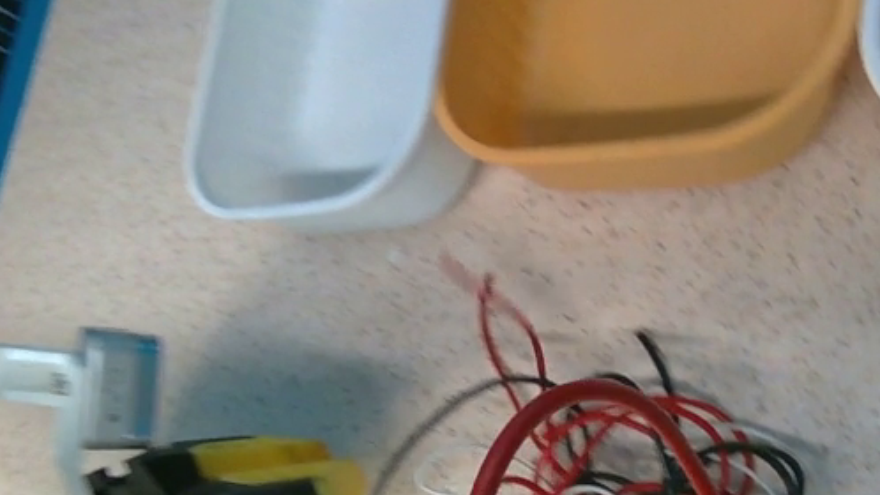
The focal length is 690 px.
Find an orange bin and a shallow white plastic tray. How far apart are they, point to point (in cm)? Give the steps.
Orange bin: pixel (638, 45), depth ≈ 32.3 cm
Shallow white plastic tray: pixel (315, 135), depth ≈ 41.9 cm
Difference across the image ≈ 17.3 cm
Depth difference = 41.9 - 32.3 = 9.6 cm
Total distance = sqrt(difference across the image^2 + depth difference^2) = sqrt(17.3^2 + 9.6^2) = 19.8 cm
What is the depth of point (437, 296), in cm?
35.5
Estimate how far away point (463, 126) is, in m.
0.295
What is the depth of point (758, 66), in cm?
29.2
